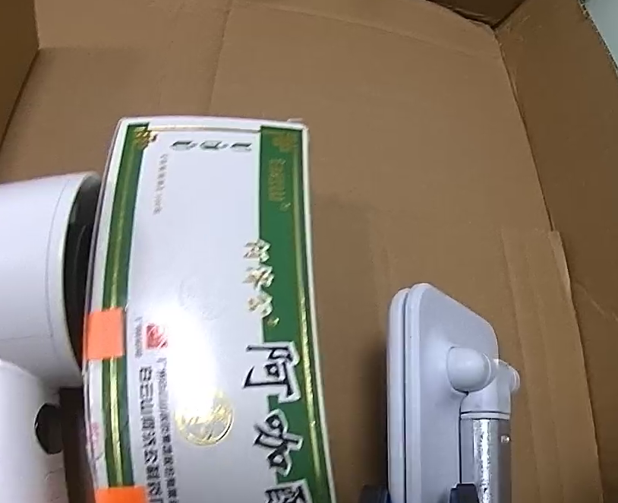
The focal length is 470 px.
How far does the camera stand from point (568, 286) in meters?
0.230

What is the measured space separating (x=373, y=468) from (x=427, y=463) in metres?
0.050

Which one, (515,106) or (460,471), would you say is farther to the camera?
(515,106)

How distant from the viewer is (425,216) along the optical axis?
22.3 centimetres

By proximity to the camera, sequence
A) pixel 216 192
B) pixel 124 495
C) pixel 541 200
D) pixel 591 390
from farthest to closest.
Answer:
pixel 541 200 > pixel 591 390 > pixel 216 192 > pixel 124 495

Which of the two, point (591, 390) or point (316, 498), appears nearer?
point (316, 498)

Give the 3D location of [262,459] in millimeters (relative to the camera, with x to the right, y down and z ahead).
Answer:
(-15, 58, 125)

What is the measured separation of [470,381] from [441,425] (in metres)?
0.018

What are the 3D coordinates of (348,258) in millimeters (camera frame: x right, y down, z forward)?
(17, 3, 201)

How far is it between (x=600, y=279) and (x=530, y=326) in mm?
49

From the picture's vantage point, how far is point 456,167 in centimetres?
24.3

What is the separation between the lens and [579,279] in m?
0.225

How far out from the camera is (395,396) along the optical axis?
0.430 feet

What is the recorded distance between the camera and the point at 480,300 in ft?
0.694

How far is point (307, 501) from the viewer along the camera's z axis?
0.403ft

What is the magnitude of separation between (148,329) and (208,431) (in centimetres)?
3.4

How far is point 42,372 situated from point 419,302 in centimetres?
12.0

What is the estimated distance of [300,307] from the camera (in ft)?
0.483

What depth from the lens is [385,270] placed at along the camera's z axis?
20.4 centimetres

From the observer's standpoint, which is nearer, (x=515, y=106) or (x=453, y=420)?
(x=453, y=420)

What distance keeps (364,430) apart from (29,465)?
124mm

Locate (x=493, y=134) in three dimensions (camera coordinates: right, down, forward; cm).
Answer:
(10.7, -7.6, 26.5)

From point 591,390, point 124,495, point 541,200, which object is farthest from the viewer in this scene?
point 541,200
